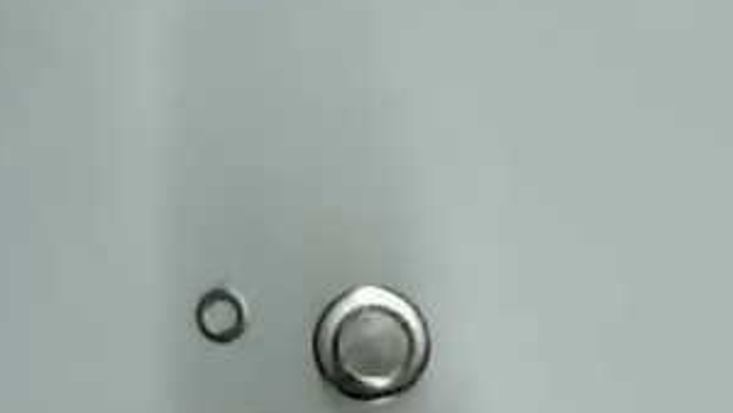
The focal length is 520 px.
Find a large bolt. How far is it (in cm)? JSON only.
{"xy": [372, 345], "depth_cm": 16.1}
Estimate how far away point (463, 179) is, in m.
0.19
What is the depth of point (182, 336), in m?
0.17
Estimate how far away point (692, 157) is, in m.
0.19
